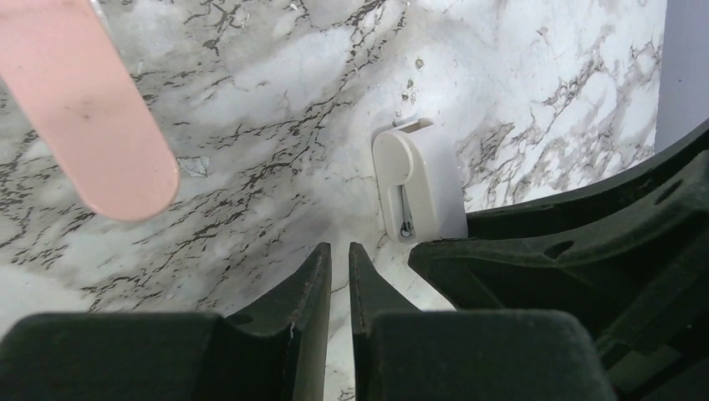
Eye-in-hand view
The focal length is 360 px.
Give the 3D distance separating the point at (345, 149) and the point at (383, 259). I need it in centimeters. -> Approx. 6.7 centimeters
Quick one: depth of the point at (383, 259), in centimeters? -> Approx. 19.9 centimeters
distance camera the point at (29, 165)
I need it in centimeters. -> Approx. 10.3 centimeters
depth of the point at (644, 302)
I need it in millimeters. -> Approx. 88 millimeters
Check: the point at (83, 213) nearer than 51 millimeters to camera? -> No
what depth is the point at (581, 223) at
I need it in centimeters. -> Approx. 13.8 centimeters
